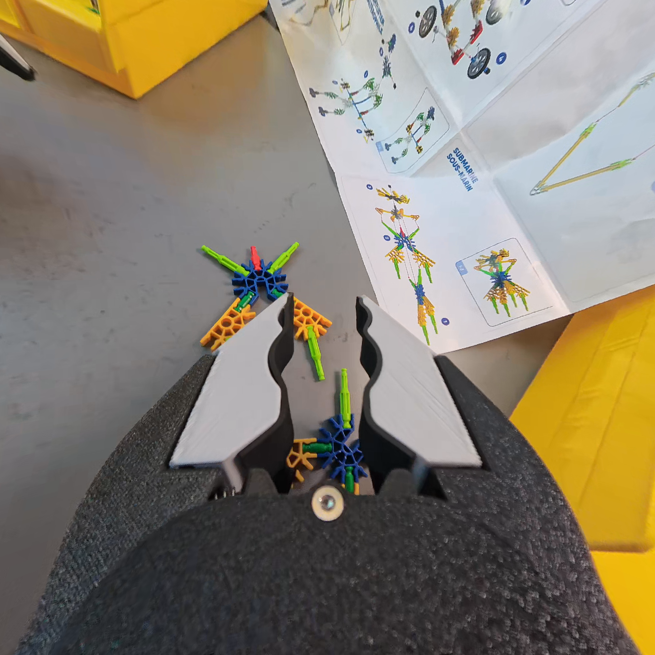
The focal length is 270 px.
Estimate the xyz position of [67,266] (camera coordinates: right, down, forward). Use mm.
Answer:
(-155, -36, 164)

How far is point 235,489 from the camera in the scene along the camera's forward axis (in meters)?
0.066

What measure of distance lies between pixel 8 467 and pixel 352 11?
47.6 centimetres

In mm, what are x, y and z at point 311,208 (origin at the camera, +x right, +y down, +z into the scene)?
(-14, -103, 239)

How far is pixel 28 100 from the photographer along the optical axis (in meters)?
0.202

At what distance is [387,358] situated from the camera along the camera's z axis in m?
0.094

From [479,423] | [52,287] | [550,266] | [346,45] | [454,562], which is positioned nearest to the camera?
[454,562]

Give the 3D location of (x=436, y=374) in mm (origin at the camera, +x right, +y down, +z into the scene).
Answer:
(34, 15, 87)

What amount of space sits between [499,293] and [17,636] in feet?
1.058

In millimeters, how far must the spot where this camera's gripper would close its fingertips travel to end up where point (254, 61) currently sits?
324

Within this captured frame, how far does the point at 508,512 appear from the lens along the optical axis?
0.178ft

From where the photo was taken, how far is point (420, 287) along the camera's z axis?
0.776 feet

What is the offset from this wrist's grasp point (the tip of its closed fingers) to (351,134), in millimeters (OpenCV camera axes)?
(26, -193, 144)

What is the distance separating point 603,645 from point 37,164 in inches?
12.45

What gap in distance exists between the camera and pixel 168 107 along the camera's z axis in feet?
0.781

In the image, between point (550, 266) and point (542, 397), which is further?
point (550, 266)

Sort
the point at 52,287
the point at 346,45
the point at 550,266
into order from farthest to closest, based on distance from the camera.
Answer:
1. the point at 346,45
2. the point at 550,266
3. the point at 52,287

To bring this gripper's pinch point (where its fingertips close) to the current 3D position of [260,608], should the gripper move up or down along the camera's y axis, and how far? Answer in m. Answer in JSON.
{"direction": "down", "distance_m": 0.055}

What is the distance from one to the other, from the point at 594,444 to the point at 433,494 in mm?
117

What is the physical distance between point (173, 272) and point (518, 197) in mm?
280

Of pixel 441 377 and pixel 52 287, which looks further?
pixel 52 287

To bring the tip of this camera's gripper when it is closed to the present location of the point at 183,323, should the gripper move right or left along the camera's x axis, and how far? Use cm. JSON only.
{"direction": "left", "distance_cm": 8.9}

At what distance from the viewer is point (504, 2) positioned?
20.1 centimetres

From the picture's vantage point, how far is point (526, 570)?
44 millimetres

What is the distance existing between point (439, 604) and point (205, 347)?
159 mm

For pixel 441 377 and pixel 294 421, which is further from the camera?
pixel 294 421

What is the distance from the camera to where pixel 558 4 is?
18.8cm
